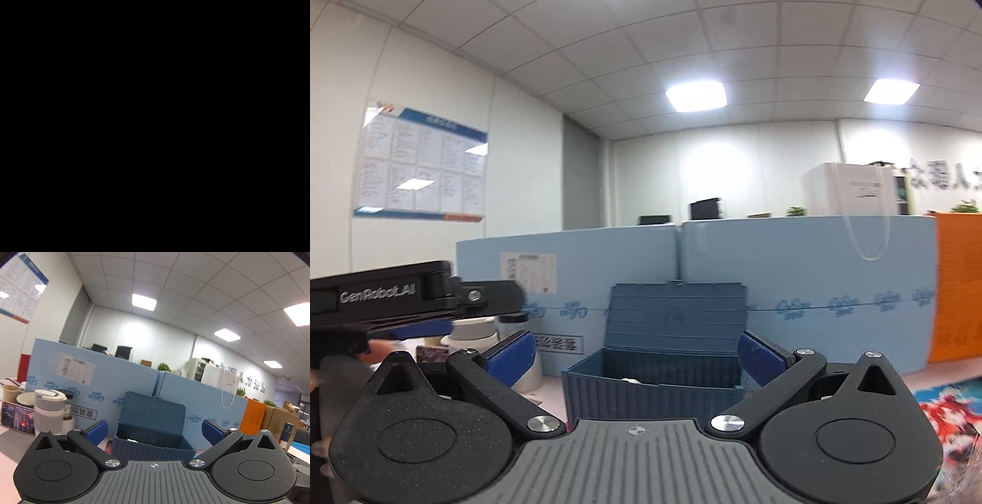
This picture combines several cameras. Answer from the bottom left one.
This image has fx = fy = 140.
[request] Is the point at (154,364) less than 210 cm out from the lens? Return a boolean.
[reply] false
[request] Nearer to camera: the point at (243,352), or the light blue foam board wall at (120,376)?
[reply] The light blue foam board wall at (120,376) is nearer the lens.
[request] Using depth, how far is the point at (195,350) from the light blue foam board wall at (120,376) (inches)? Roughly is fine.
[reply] Close to 162 in.
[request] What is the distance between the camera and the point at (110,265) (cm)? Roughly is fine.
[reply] Approximately 174 cm.
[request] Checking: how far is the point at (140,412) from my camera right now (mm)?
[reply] It's 427 mm away.
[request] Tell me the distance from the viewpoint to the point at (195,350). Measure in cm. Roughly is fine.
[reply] The camera is 421 cm from the point at (195,350).
